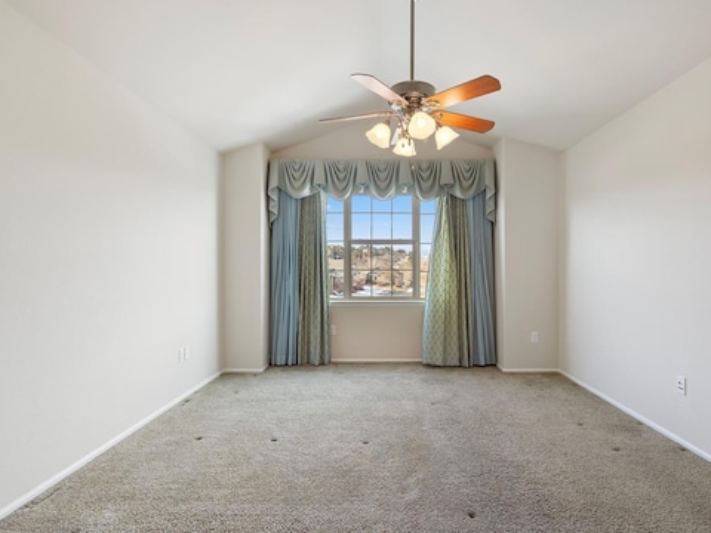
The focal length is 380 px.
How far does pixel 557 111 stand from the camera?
311 cm

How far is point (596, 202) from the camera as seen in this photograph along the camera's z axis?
127 inches

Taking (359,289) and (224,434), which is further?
(359,289)

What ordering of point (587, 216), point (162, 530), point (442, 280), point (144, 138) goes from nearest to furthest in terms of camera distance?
point (162, 530) < point (144, 138) < point (587, 216) < point (442, 280)

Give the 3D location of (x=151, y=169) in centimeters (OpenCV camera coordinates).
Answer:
(-148, -71, 292)

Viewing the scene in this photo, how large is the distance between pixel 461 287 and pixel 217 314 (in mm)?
2587

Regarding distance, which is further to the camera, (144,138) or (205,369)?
(205,369)

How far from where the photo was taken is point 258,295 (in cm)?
407

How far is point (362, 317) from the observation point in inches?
174

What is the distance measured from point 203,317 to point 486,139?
3.40 meters

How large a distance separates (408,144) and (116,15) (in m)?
1.64

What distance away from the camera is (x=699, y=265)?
214 cm

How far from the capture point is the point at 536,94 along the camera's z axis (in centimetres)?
294

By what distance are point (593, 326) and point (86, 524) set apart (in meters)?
3.67

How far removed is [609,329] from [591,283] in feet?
1.48

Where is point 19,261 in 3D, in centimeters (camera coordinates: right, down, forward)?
(-156, -2, 190)

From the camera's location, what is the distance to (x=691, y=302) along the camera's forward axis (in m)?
2.20

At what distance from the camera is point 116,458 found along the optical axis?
7.60ft

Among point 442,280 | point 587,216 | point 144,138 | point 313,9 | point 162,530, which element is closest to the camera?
point 162,530

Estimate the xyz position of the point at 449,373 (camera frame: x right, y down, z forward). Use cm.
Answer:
(98, 111, 389)

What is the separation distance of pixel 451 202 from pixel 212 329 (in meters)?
2.84

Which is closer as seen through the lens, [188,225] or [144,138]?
[144,138]

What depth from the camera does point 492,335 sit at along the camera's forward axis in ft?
13.6
